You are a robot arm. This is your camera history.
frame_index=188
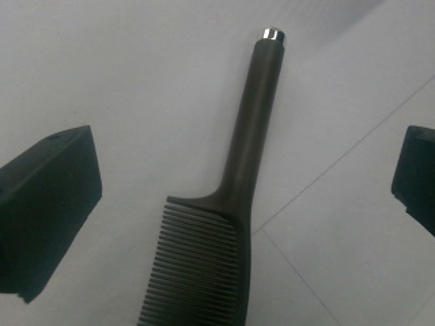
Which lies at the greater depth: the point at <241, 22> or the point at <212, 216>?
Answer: point at <241, 22>
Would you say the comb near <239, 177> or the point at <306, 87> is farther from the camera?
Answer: point at <306, 87>
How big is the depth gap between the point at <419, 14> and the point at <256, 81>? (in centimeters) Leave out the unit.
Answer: 4.0
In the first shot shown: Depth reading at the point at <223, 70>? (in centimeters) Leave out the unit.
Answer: 18.7
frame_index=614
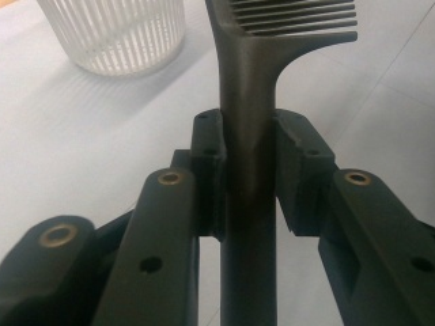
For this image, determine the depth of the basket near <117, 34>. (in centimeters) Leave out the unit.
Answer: 24.5
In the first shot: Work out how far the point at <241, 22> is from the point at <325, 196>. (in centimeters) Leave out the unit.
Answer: 12.6
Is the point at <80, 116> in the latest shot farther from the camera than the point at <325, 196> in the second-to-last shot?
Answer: Yep
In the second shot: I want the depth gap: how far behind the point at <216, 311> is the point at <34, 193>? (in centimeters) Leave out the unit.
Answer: 4.2
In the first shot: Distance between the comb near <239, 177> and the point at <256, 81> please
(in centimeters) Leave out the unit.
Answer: 5.8
